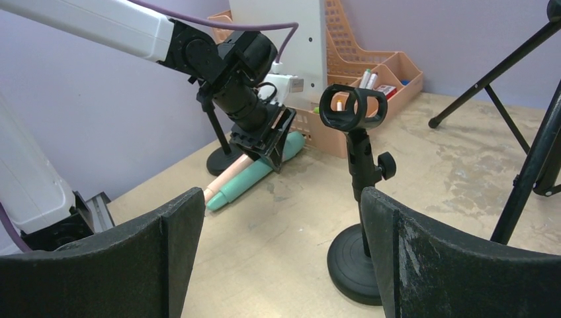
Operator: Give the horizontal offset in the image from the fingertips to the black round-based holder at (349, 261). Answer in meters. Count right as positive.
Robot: 0.081
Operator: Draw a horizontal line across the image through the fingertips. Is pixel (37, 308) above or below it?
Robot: below
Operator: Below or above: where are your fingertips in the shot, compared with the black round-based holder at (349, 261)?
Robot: above
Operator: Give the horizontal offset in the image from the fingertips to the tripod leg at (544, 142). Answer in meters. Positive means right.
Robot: 0.227
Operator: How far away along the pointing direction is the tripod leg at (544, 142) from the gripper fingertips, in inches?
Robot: 3.4
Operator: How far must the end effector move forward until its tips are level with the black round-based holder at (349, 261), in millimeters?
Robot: 46
